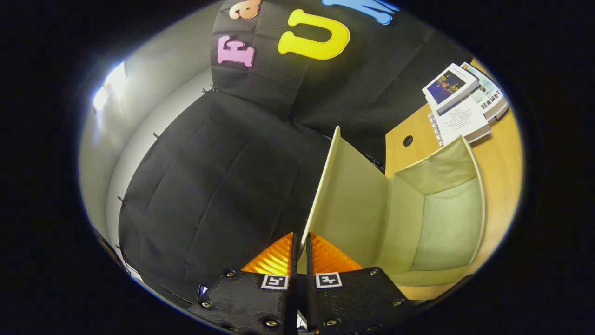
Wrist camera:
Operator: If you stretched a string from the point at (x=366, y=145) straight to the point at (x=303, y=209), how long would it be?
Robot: The point at (x=366, y=145) and the point at (x=303, y=209) sit about 61.6 centimetres from each other.
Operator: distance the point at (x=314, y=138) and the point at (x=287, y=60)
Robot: As the crow flies, the point at (x=314, y=138) to the point at (x=287, y=60) is 57.9 centimetres.
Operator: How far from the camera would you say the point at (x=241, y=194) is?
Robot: The camera depth at the point at (x=241, y=194) is 71.3 centimetres.
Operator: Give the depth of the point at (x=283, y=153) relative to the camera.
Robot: The distance from the camera to the point at (x=283, y=153) is 85.7 centimetres.
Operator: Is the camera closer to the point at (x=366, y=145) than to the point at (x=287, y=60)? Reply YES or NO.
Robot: NO
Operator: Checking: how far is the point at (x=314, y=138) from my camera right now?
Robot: From the lens, the point at (x=314, y=138) is about 95.2 centimetres away.
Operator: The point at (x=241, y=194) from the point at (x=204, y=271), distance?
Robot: The real-world distance between the point at (x=241, y=194) and the point at (x=204, y=271) is approximately 54.4 centimetres.
